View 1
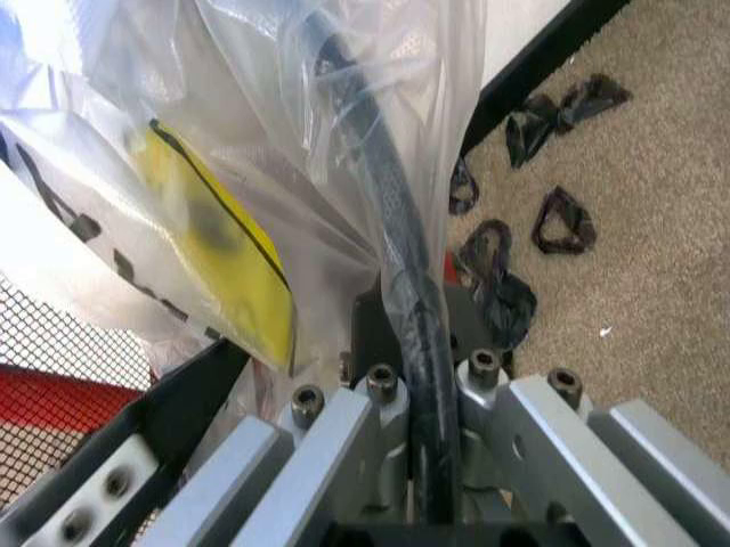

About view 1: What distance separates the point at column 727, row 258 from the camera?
30.6 cm

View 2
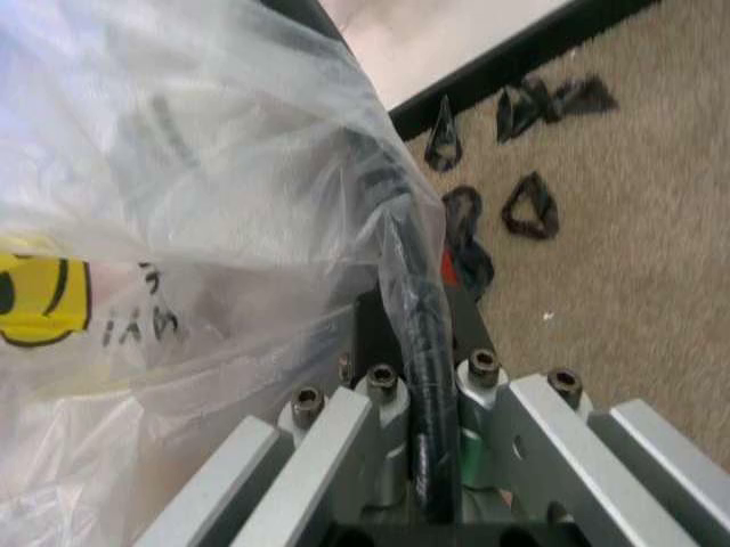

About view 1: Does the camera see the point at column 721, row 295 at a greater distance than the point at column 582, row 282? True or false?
false

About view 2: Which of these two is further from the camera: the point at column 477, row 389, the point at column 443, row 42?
the point at column 443, row 42

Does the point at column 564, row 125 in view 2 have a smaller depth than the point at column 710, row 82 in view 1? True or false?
false

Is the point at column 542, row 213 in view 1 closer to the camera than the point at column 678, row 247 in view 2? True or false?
false

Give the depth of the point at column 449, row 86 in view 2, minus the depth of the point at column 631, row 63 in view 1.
8.9 cm

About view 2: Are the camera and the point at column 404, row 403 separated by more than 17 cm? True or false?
false

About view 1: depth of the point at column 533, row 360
39.1 cm

